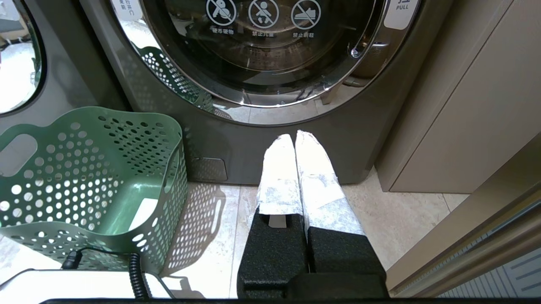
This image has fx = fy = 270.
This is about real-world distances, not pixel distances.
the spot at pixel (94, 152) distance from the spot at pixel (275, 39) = 585 millimeters
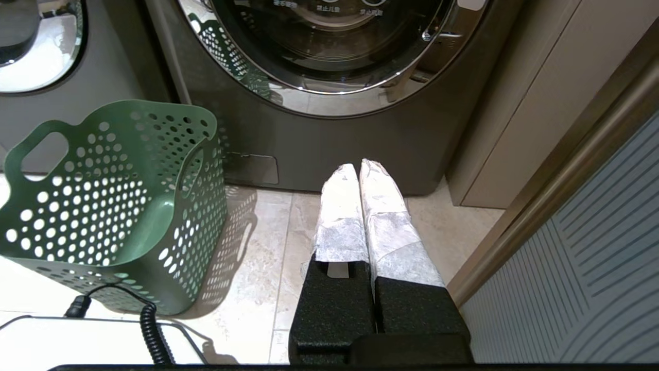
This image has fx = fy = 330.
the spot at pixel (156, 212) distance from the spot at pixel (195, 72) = 408 millimeters
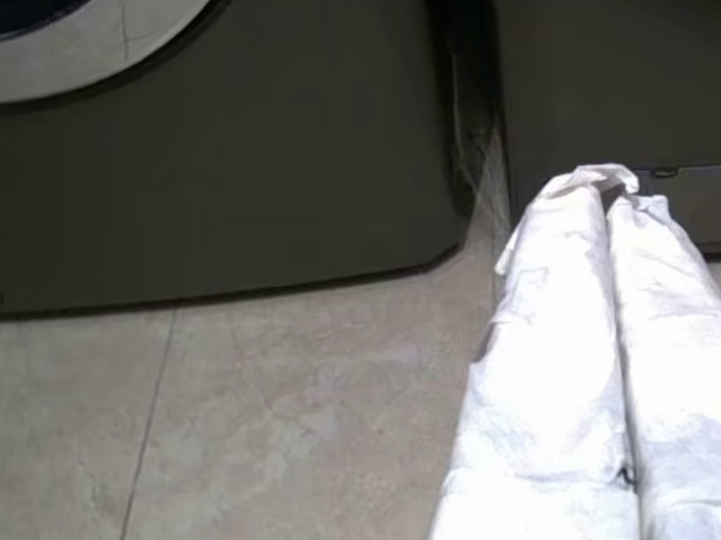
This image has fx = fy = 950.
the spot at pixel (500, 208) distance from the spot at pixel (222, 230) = 304 millimeters
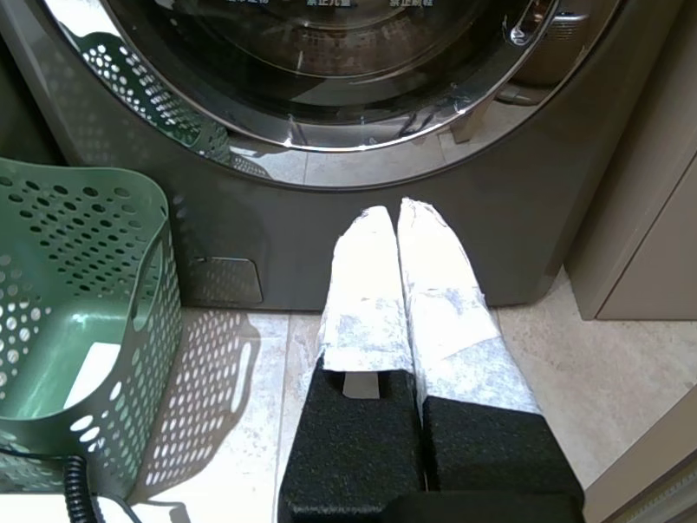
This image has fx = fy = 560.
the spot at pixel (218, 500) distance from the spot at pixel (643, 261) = 645 millimeters
